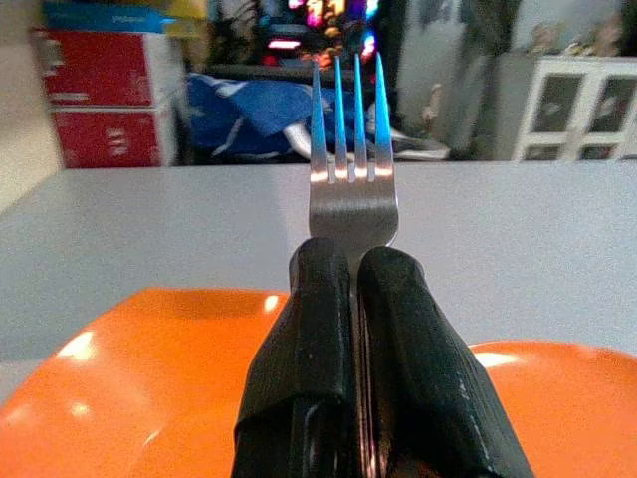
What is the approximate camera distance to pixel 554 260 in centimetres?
43.8

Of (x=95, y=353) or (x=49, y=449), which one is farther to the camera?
(x=95, y=353)

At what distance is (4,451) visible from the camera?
153mm

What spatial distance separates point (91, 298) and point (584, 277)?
464 millimetres

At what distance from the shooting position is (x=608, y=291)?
15.21 inches

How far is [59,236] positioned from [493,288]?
1.477ft

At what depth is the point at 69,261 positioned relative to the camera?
385 mm

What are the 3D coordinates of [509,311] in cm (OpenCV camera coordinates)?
(16.1, 6.4, 35.1)

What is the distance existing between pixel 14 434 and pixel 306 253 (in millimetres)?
153

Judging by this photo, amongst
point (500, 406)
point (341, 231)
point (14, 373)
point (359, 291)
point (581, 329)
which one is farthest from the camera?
point (581, 329)

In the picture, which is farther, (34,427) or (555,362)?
(555,362)

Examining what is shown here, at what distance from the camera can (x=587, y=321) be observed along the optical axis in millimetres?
342

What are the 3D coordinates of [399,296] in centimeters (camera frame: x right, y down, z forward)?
(1.4, 1.1, 7.6)

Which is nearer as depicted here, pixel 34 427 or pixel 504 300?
pixel 34 427

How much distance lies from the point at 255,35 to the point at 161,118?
602 mm

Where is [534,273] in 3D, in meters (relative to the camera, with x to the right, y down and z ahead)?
(0.216, 0.036, 0.412)

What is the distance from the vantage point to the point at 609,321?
34.3cm

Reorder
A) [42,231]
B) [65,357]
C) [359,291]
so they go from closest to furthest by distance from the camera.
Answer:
[359,291], [65,357], [42,231]

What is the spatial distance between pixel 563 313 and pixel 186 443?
31.7 centimetres

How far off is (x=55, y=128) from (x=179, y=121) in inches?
9.14

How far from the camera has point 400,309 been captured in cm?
7.2

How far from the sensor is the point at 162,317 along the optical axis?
239mm

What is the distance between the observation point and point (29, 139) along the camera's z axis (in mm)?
545
